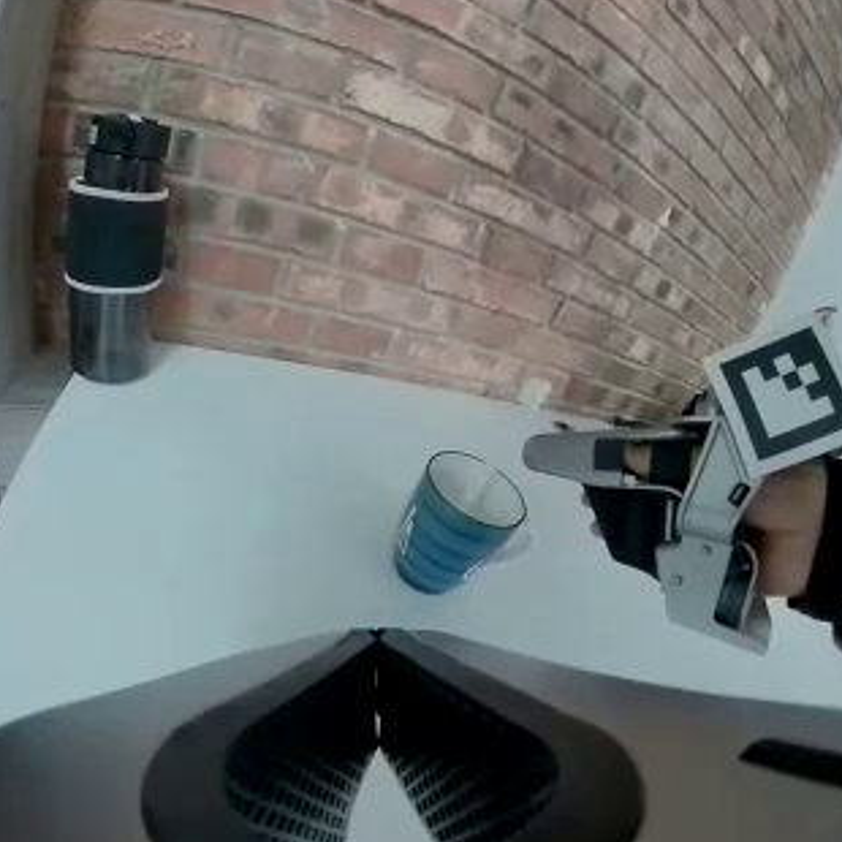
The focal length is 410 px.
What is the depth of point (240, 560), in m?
0.285
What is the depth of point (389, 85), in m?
0.361
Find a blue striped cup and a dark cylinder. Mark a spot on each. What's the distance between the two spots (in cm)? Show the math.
Blue striped cup: at (454, 525), depth ≈ 25.1 cm
Dark cylinder: at (115, 251), depth ≈ 29.6 cm
Offset in the image plane ≈ 34.3 cm
Depth offset = 29.6 - 25.1 = 4.5 cm
Distance = sqrt(offset in the image plane^2 + depth offset^2) = sqrt(34.3^2 + 4.5^2) = 34.6 cm
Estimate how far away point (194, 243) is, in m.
0.416
